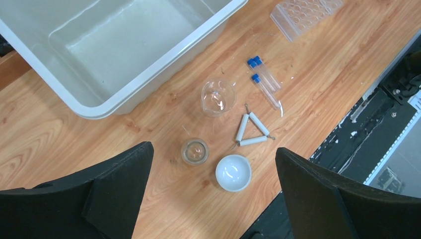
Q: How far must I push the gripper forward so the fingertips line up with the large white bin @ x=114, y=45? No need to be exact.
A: Approx. 0.28m
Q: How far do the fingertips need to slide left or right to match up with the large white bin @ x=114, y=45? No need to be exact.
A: 0.19m left
